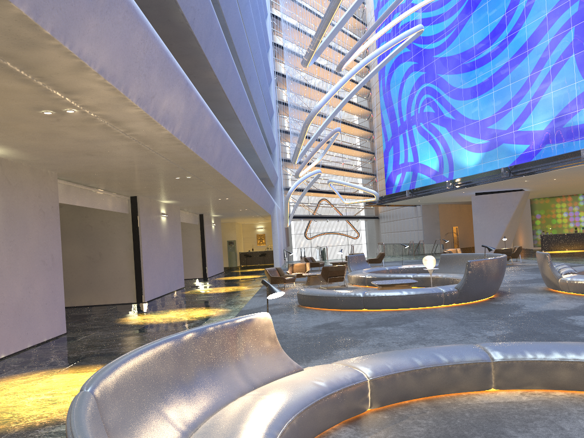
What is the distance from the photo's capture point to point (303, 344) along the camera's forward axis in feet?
26.4

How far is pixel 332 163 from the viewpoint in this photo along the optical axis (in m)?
52.3

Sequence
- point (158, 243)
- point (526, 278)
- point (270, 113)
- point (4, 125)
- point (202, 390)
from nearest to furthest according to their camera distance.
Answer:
point (202, 390) < point (4, 125) < point (526, 278) < point (158, 243) < point (270, 113)

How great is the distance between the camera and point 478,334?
26.2 ft

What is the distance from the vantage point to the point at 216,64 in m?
12.5

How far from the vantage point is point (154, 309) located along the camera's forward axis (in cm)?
1425

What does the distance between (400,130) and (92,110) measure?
35029 millimetres

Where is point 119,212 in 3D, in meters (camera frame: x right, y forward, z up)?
(-5.55, 16.26, 0.77)

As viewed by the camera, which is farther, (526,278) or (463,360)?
(526,278)

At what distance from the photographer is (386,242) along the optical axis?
57828 mm

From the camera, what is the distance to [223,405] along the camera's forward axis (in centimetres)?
399

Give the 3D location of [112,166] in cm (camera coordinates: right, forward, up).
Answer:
(-375, 1055, 145)

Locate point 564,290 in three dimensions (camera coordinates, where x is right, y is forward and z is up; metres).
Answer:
(6.48, 12.03, -1.28)

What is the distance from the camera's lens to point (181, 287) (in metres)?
21.1

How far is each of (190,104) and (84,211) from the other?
9.61 meters

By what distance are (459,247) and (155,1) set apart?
1704 inches

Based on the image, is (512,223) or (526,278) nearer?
(526,278)

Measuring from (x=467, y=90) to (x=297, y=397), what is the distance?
99.7 feet

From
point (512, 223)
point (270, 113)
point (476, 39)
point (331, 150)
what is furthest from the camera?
point (331, 150)

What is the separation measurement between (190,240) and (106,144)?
62.1 ft

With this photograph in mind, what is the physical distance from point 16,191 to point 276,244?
23530 mm

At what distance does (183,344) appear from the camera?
12.9 ft
